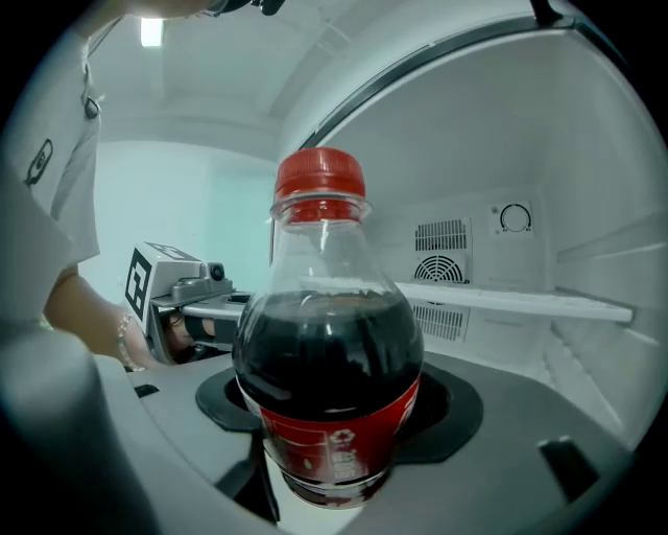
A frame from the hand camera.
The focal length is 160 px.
Operator: Guess how far the back-wall vents @ (442, 271) is from the lens. Report lengths in centimeters.
Robot: 22.4 centimeters, roughly.
Operator: What's the depth of the spot at (190, 242) in this frame in centimeters?
Robot: 131.2 centimeters.
Operator: In this picture, how far from the camera is the spot at (397, 274) in centimeters?
Robot: It's roughly 30.4 centimeters from the lens.
Operator: Is the spot at (304, 213) further back in the scene than the spot at (262, 160)?
Robot: nope
Operator: What's the camera depth reading for the spot at (293, 270) in centimeters?
Robot: Looks like 8.7 centimeters.
Operator: Find the distance between the spot at (210, 189) and the camera. Report lengths in centimeters.
Robot: 138.9 centimeters.
